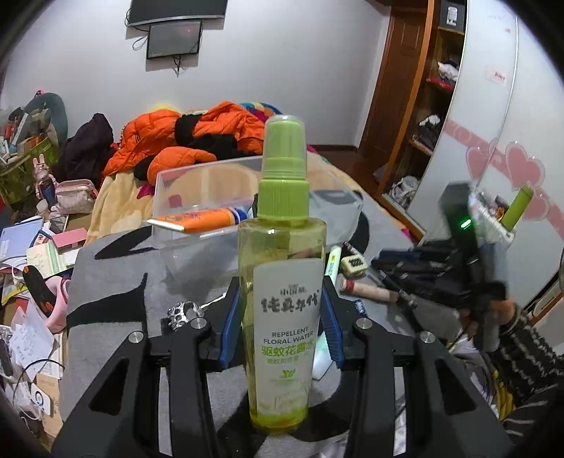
> Measured from the camera, is point [447, 334] farther than point [380, 227]? Answer in JSON.
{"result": false}
> Range to point [269, 169] (m)? Answer in JSON.
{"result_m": 0.098}
> Report the depth value at point [392, 83]. Answer in m. Answer in JSON.
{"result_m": 1.667}
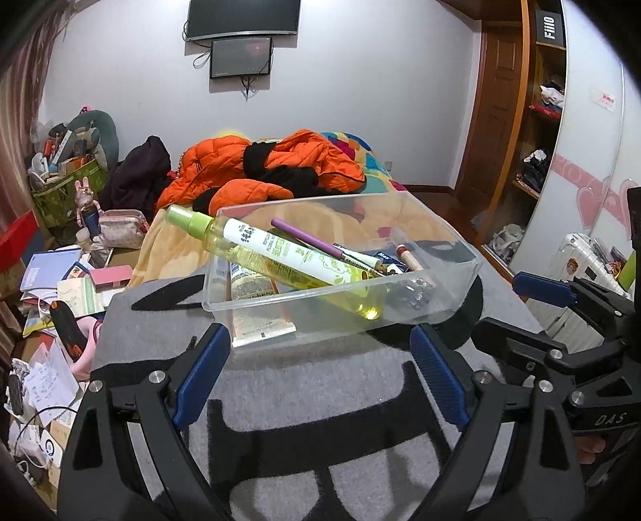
> Measured from the camera, is point [381, 74] farther than point [118, 329]? Answer in JSON.
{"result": true}
> Range to point [309, 452] (m)? Answer in JSON.
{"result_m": 0.141}
> Report the depth value at point [357, 92]. Answer in m. Answer in JSON.
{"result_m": 1.530}
